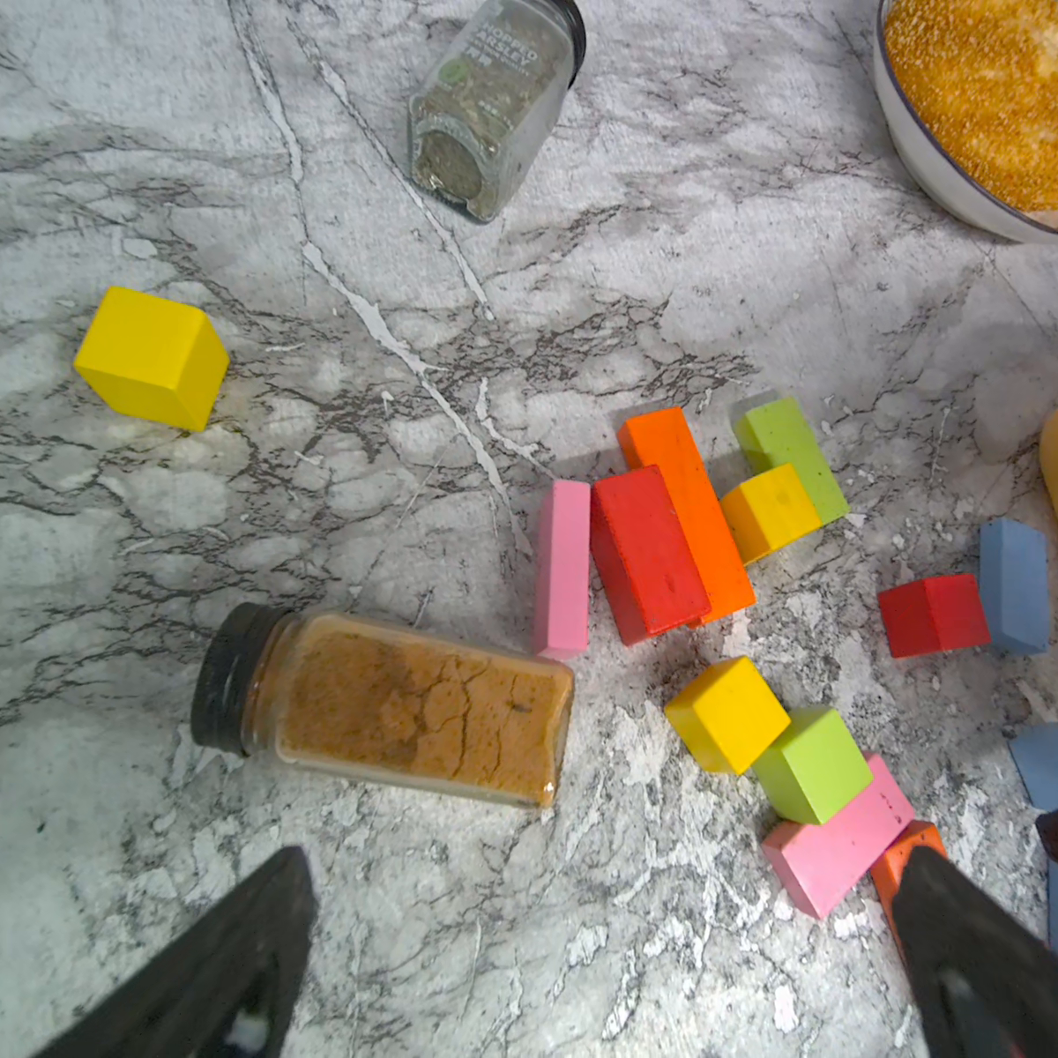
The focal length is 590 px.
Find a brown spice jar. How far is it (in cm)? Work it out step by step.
Pixel: (366, 699)
Edge pixels: (205, 664), (564, 743)
Size in pixels = sqrt((564 - 205)^2 + (743 - 664)^2) = 368 px
Physical size: about 10.3 cm
Distance from the camera = focal length * physical size / size in pixels = 590 * 10.3 / 368 = 16.5 cm
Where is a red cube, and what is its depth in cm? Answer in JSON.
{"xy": [930, 611], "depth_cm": 25.2}
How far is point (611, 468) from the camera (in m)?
0.257
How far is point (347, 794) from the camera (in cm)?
19.7
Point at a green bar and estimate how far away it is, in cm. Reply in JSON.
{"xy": [778, 438], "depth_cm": 26.9}
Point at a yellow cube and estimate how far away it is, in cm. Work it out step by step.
Pixel: (154, 358)
Edge pixels: (132, 415), (172, 302)
Size in pixels = sqrt((172 - 132)^2 + (415 - 302)^2) = 120 px
Physical size: about 3.9 cm
Distance from the camera = focal length * physical size / size in pixels = 590 * 3.9 / 120 = 19.2 cm
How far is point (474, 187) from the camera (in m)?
0.255
